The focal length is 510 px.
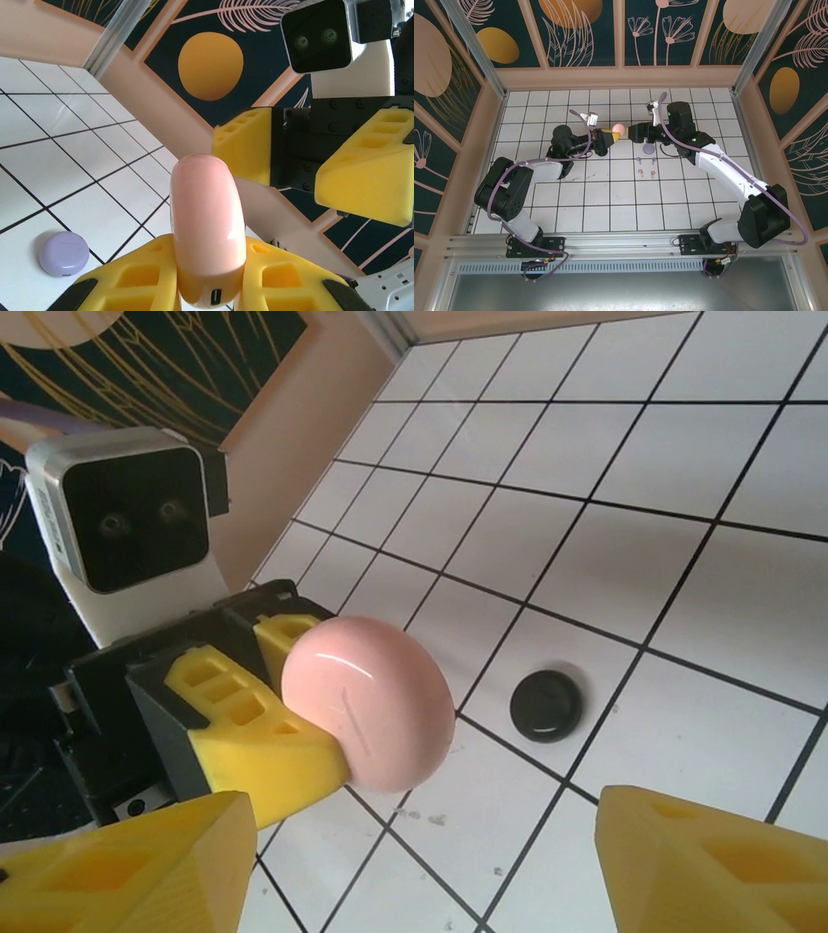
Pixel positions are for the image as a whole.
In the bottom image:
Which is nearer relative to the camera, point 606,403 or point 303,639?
point 303,639

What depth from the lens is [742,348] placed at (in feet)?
1.278

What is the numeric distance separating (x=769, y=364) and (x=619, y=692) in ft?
0.883

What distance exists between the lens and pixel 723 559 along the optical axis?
0.325m

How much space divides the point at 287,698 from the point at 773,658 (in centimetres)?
27.8

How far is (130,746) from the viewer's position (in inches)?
6.61

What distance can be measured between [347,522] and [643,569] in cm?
35.7

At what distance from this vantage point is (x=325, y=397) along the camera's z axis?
0.733 metres

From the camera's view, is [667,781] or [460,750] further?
[460,750]

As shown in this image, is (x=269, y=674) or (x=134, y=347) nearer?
(x=269, y=674)

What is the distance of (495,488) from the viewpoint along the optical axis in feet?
1.583

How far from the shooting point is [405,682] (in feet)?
0.385

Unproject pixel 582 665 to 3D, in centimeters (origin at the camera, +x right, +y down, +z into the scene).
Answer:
(11.6, 2.6, 34.9)

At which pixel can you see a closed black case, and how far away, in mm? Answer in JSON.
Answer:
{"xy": [547, 704], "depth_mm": 335}

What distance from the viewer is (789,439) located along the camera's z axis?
33.5cm

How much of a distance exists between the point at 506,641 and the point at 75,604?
0.294m

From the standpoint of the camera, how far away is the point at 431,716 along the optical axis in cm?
12.1

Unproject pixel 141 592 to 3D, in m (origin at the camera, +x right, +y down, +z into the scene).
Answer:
(-0.090, -0.011, 0.169)
